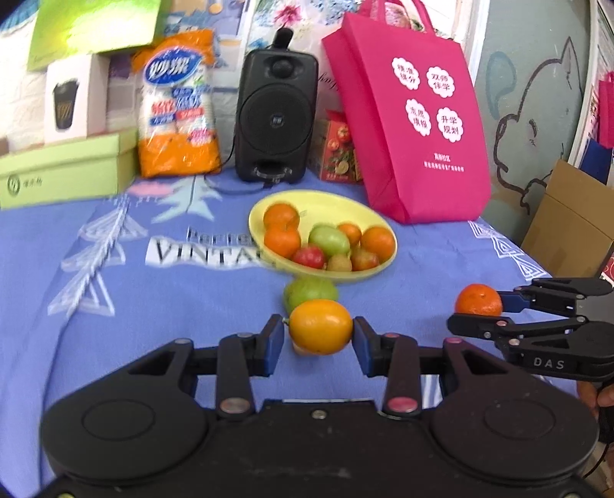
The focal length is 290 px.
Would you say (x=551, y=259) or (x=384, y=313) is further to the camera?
(x=551, y=259)

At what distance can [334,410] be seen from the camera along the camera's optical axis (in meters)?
0.06

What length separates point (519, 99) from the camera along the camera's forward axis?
0.66 metres

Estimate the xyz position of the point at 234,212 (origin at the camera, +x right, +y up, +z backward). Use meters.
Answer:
(-0.109, 0.054, -0.371)

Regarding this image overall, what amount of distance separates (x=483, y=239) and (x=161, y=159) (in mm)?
566

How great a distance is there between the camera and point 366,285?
29.3cm

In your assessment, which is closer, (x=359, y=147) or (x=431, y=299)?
(x=431, y=299)

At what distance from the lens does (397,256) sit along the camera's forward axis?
1.161ft

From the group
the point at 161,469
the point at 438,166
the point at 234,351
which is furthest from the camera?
the point at 438,166

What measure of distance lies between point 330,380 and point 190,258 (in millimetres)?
183

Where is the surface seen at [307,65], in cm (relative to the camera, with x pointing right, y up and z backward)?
(-1.4, 30.0, -38.6)

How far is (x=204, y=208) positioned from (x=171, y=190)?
0.09 metres

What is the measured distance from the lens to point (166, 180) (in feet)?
1.37

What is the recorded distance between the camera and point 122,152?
13.13 inches

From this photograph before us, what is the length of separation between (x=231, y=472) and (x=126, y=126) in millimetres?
596

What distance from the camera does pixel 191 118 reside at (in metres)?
0.41

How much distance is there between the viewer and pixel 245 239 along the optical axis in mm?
324
